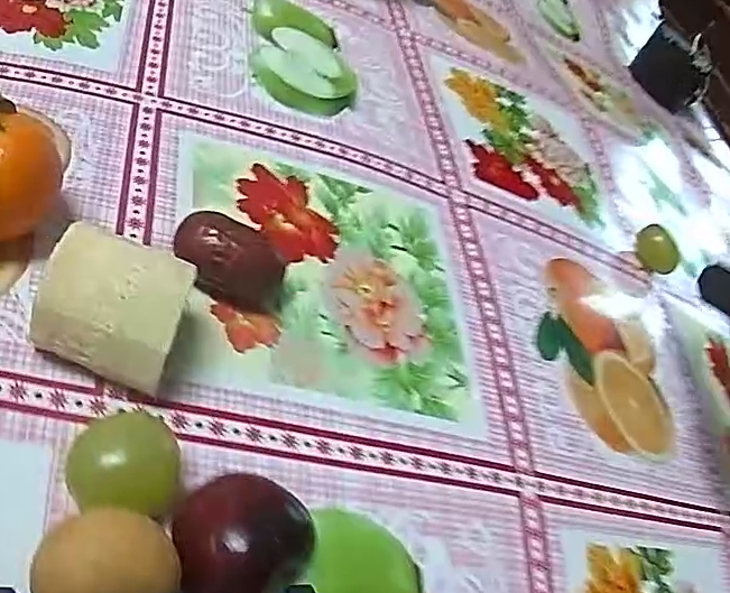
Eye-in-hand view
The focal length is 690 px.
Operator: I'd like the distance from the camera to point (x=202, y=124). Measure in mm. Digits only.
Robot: 227
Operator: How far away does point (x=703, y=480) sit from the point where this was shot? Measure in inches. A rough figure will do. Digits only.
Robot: 10
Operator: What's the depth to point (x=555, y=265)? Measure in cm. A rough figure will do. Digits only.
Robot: 28
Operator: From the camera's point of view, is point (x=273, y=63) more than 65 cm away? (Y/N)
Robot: N
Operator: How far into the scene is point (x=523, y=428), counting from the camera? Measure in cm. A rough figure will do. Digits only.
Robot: 21
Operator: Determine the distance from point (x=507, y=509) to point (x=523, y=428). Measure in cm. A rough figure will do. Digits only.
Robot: 3
